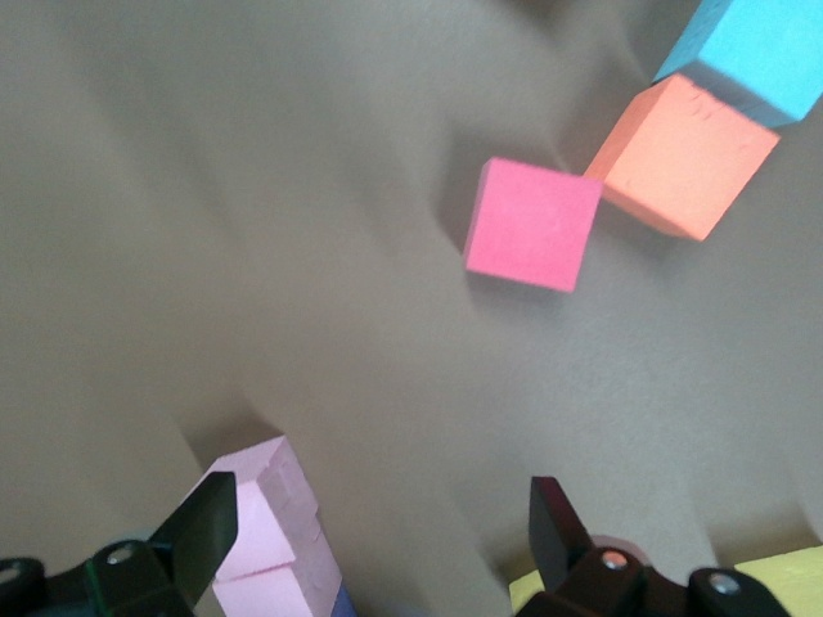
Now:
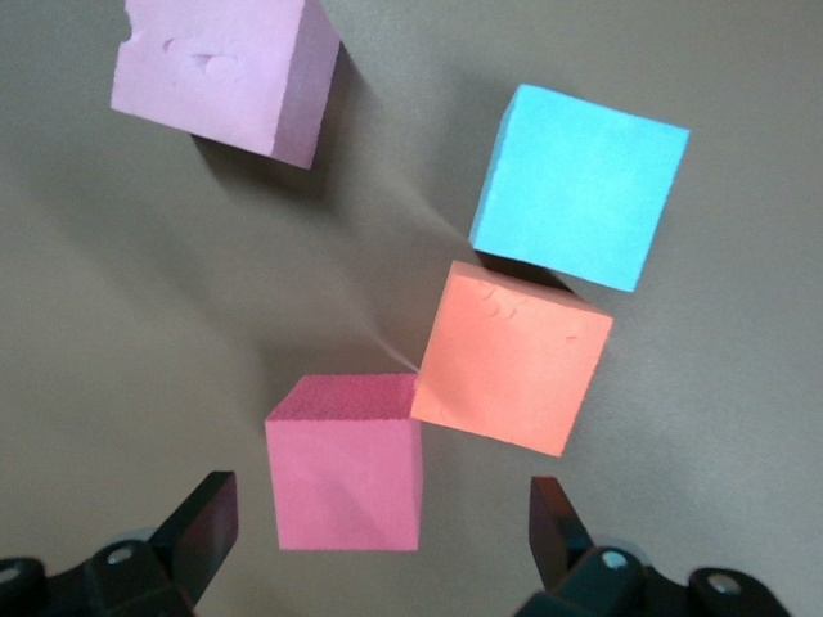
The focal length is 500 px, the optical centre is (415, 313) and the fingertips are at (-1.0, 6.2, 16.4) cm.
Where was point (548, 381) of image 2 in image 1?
[716, 176]
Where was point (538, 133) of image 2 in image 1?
out of view
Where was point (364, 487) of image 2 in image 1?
[549, 232]
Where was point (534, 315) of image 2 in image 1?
[723, 121]
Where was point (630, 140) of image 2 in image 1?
out of view
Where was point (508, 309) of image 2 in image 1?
[706, 112]
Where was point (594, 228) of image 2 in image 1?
[791, 61]
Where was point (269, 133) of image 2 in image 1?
out of view
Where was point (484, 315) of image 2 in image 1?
[686, 113]
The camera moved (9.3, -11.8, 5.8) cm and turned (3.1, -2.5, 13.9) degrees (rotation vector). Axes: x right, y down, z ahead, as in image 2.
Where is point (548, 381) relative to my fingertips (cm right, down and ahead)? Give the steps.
Match in image 1: (716, 176)
Lens distortion: small
With the camera's turn undone = (716, 176) rotated by (-3.1, 2.5, -13.9) degrees = (701, 130)
Disparity in y = 130 − 381 = -251 px
Pixels from centre = 130 − 313 = -183 px
Depth = (focal length × move down − pixels from centre × move ahead) / disparity = (500 × (-11.8) − (-183) × 5.8) / (-251) = (-5900 − (-1061.4)) / (-251) = -4838.6 / (-251) = 19.3 cm
Right of the camera = (x − centre x) × depth / focal length = (548 − 415) × 19.3 / 500 = 5.1 cm
Down from the camera = (y − centre y) × depth / focal length = (381 − 313) × 19.3 / 500 = 2.6 cm
From the fingertips = (right, down, depth) − fingertips = (5.1, 2.6, 19.3) − (-1.0, 6.2, 16.4) = (6.1, -3.6, 2.9) cm
Between the fingers? no
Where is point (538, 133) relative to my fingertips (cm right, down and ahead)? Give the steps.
Match in image 1: out of view, so can't triangulate
Depth ≈ 17.3 cm
Right of the camera = (x − centre x) × depth / focal length = (538 − 415) × 17.3 / 500 = 4.3 cm
Down from the camera = (y − centre y) × depth / focal length = (133 − 313) × 17.3 / 500 = -6.2 cm
From the fingertips = (right, down, depth) − fingertips = (4.3, -6.2, 17.3) − (-1.0, 6.2, 16.4) = (5.3, -12.4, 0.9) cm
Between the fingers? no
